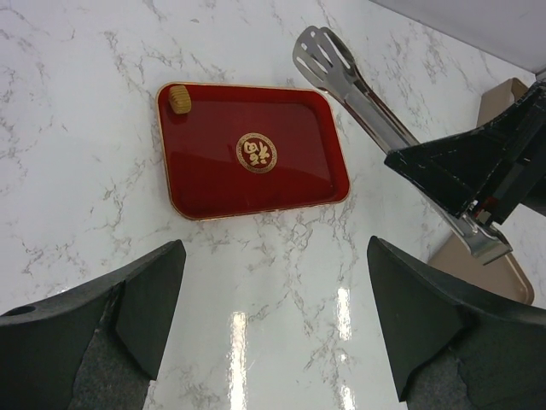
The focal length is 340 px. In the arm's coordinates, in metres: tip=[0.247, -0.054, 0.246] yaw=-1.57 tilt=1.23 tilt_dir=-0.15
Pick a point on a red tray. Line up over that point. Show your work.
Red tray: pixel (252, 149)
Where the gripper would land: (188, 287)
Gap right in the picture ≈ 0.066 m
Gap up in the picture ≈ 0.173 m
Picture right, in the arm's axes = (cos(yaw), sin(yaw)) = (cos(-1.57), sin(-1.57)) = (0.001, -1.000)
Picture up, in the arm's axes = (-sin(yaw), cos(yaw)) = (1.000, 0.001)
Move = gap right × picture right + gap up × picture up = 0.066 × (0.001, -1.000) + 0.173 × (1.000, 0.001) = (0.173, -0.066) m
Target = tip + move = (0.247, -0.054) + (0.173, -0.066) = (0.420, -0.120) m
Distance to move = √(0.173² + (-0.066)²) = 0.185 m
Lined up before the move (within 0.02 m)? 0.185 ≥ 0.02, so no
